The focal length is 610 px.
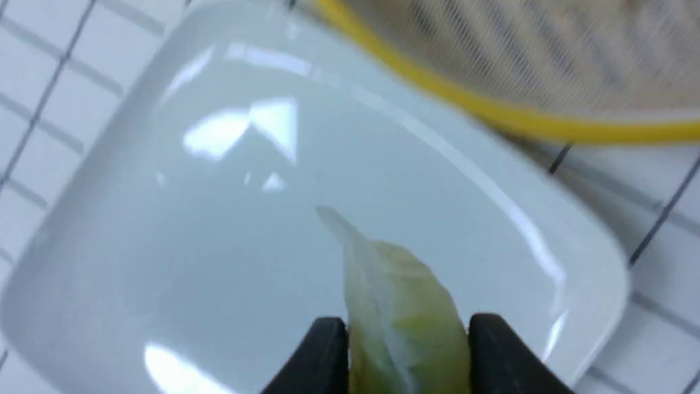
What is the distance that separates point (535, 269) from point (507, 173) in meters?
0.04

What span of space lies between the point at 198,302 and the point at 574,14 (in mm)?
209

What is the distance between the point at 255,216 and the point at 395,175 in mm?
72

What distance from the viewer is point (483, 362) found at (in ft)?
0.32

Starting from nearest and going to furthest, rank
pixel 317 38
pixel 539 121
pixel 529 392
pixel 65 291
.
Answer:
1. pixel 529 392
2. pixel 539 121
3. pixel 317 38
4. pixel 65 291

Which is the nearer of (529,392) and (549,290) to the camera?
(529,392)

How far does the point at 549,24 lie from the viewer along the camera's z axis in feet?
0.73

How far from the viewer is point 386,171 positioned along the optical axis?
0.874 feet

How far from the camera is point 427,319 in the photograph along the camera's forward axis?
107 mm

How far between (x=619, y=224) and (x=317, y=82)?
0.463ft

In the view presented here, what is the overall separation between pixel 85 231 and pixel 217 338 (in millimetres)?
88

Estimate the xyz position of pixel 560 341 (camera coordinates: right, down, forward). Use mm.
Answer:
(84, 58, 241)

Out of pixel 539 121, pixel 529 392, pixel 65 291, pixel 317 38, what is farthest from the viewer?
pixel 65 291

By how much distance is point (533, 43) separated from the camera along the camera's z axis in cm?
22.8

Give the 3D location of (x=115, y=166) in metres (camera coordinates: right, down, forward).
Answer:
(-0.114, -0.015, 0.309)

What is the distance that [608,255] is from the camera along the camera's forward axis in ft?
0.75

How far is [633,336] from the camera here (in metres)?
0.24

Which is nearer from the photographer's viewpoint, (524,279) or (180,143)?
(524,279)

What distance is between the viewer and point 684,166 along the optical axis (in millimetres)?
235

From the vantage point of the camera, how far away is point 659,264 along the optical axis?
23.8 cm

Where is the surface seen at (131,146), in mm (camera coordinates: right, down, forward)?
(-106, -25, 307)

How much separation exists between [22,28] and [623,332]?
1.133 ft

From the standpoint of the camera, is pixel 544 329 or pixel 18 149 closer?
pixel 544 329
